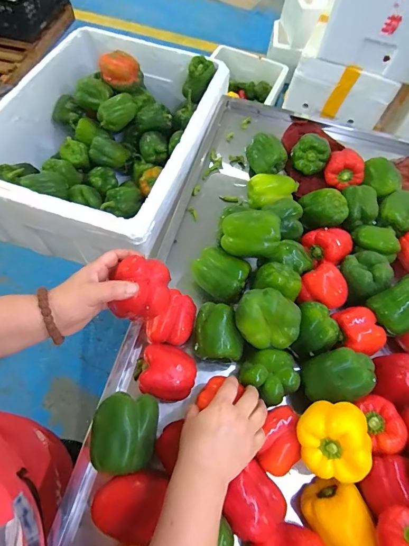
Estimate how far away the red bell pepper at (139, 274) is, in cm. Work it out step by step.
Endpoints: (138, 255), (138, 320)
Physical span: about 8.5 cm
Span in pixels = 320 - 255 = 65 px
Focal length: about 330 px
Depth = focal length * physical span / span in pixels = 330 * 8.5 / 65 = 43.2 cm
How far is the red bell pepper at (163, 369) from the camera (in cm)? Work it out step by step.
Endpoints: (137, 374), (196, 374)
Physical span: about 9.0 cm
Span in pixels = 196 - 137 = 59 px
Depth = focal length * physical span / span in pixels = 330 * 9.0 / 59 = 50.3 cm
